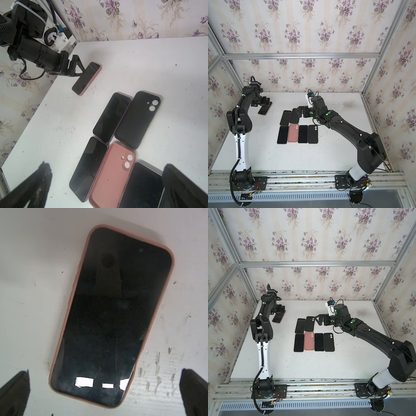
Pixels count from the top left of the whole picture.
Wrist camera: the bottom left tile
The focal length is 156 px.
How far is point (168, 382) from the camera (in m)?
0.157
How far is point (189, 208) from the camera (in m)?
0.131
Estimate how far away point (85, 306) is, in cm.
13.5
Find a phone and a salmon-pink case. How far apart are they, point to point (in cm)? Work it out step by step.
Phone: at (113, 317), depth ≈ 13.8 cm
Salmon-pink case: at (61, 336), depth ≈ 14.0 cm
Offset in the image plane ≈ 5.0 cm
Depth offset = 14.0 − 13.8 = 0.2 cm
Total distance = √(offset in the image plane² + depth offset²) = √(5.0² + 0.2²) = 5.0 cm
